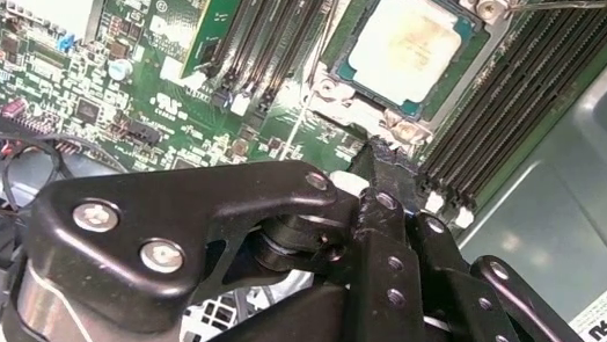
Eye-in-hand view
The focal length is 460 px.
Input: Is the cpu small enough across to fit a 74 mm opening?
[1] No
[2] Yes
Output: 2
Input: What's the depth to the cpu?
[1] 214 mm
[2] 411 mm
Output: 1
